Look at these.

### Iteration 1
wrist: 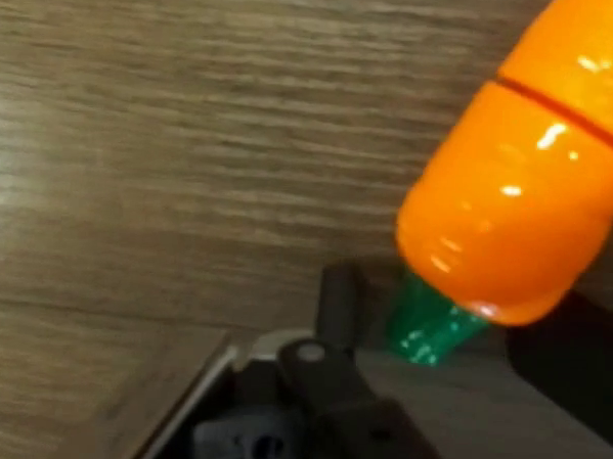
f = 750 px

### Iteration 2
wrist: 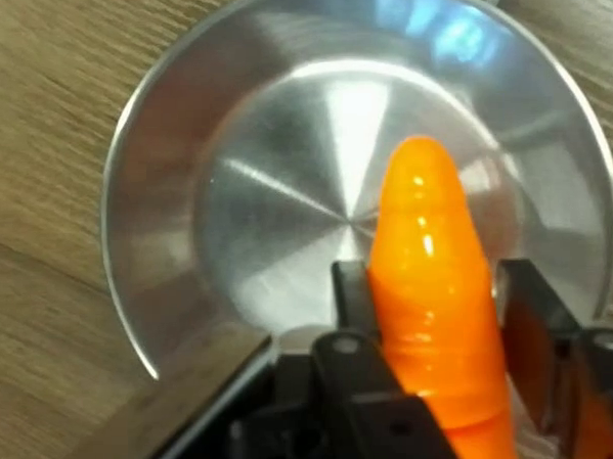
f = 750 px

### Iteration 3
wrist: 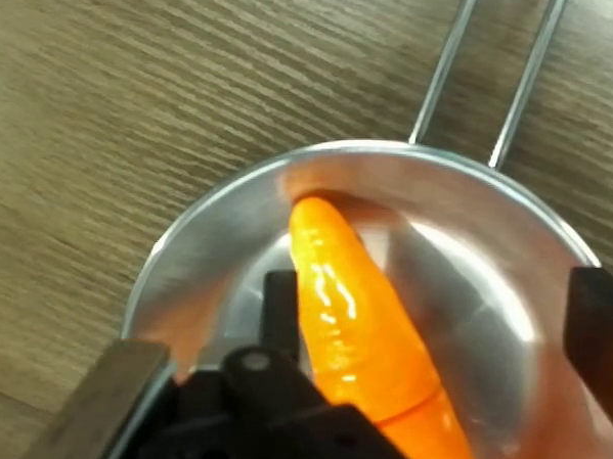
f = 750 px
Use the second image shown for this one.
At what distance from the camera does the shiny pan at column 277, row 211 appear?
Roughly 226 mm.

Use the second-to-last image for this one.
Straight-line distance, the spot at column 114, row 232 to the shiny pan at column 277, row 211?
Roughly 48 mm.

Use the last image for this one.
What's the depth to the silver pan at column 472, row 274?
Roughly 214 mm.

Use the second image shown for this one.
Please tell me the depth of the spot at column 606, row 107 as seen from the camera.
Roughly 215 mm.

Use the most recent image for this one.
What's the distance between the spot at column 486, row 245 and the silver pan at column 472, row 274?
Roughly 10 mm.

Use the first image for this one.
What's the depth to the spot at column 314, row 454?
Roughly 105 mm.

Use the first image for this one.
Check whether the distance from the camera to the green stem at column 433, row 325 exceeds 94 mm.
Yes.

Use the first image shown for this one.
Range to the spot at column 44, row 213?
Roughly 184 mm.

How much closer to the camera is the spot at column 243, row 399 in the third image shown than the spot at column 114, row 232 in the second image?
100 mm.

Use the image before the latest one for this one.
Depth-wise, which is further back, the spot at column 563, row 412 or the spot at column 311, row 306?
The spot at column 311, row 306.

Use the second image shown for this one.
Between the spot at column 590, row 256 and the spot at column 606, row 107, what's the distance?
Roughly 48 mm.

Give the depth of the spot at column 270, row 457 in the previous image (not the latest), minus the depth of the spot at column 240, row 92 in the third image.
-105 mm.

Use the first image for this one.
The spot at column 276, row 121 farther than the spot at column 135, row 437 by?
Roughly 66 mm.

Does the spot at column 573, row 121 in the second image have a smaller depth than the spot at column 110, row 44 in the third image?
Yes.

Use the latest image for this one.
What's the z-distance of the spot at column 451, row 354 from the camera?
Roughly 220 mm.

